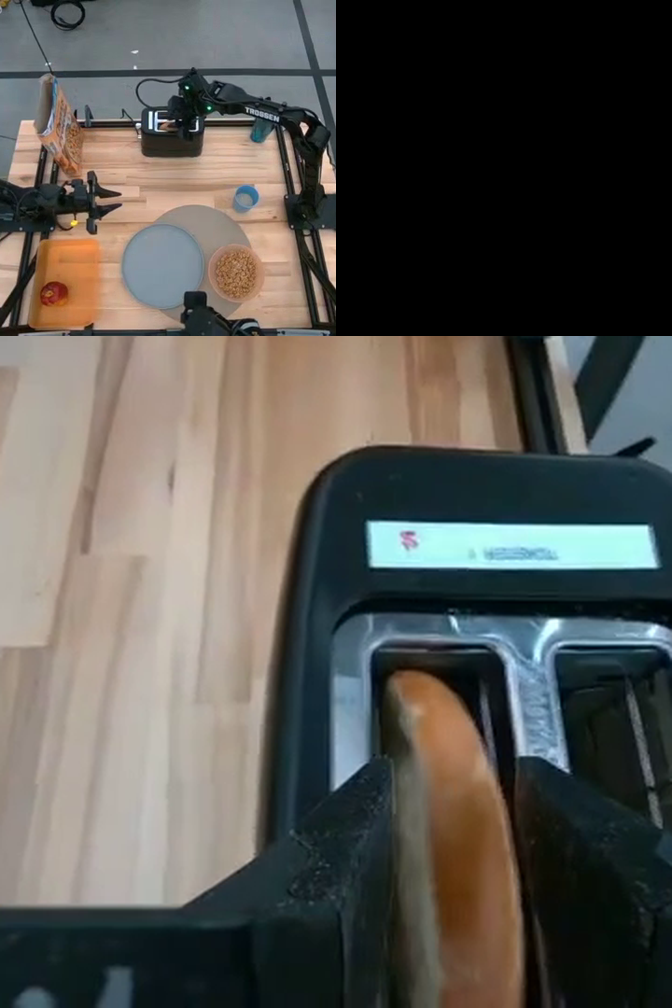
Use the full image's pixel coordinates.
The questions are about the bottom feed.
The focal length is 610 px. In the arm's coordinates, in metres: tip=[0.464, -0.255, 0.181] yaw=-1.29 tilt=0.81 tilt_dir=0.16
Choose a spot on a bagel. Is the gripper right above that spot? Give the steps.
Bagel: at (452, 826)
Going straight down, the gripper lands at: (457, 786)
Offset right in the picture ≈ -0.001 m
Offset up in the picture ≈ -0.008 m
Picture right, in the arm's axes = (cos(yaw), sin(yaw)) = (cos(-1.29), sin(-1.29)) = (0.277, -0.961)
Picture up, in the arm's axes = (-sin(yaw), cos(yaw)) = (0.961, 0.277)
Move = offset right × picture right + offset up × picture up = -0.001 × (0.277, -0.961) + (-0.008) × (0.961, 0.277) = (-0.008, -0.001) m
New position = tip + move = (0.464, -0.255) + (-0.008, -0.001) = (0.456, -0.256) m
Length of the move = √((-0.008)² + (-0.001)²) = 0.008 m
Lined up (within 0.02 m)? 0.008 < 0.02, so yes
